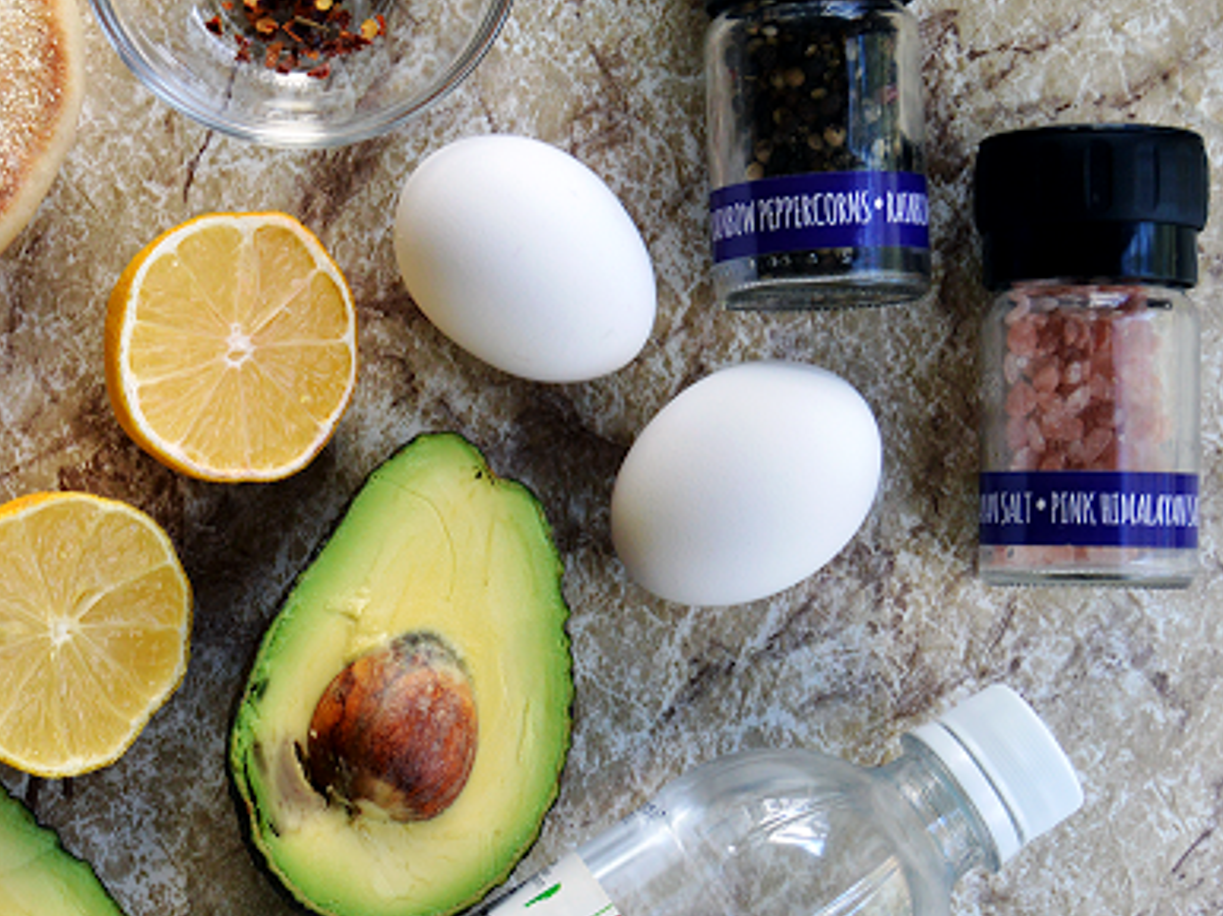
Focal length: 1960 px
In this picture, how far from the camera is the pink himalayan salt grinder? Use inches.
16.1 inches

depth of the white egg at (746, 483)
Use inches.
15.3 inches

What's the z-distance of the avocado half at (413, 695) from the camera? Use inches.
14.9 inches

